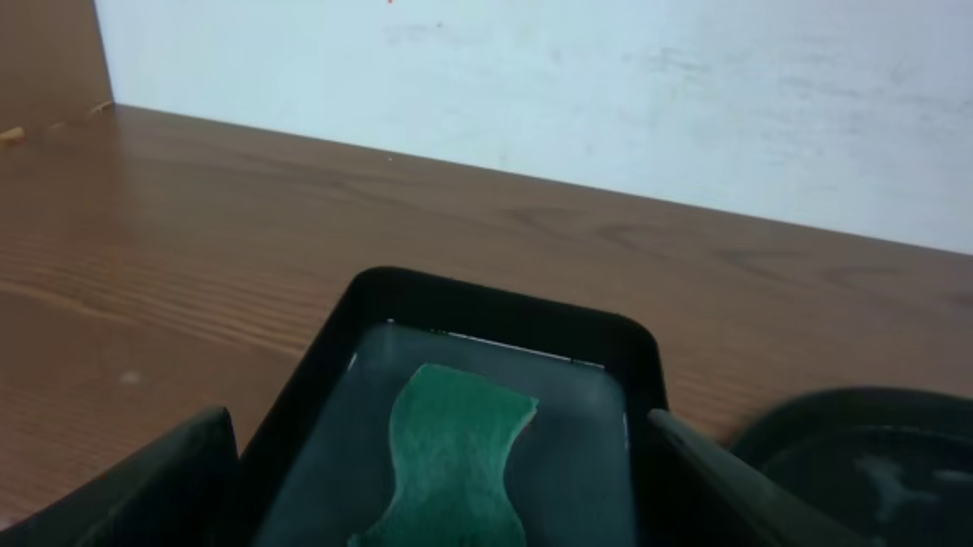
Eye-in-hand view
> After a 6.6 centimeters push forward along its pointing axis, is the end effector still shy of the green sponge? Answer yes or no.
Yes
> Measure the sideways offset of the green sponge from the jaws.
1.3 centimeters to the right, more or less.
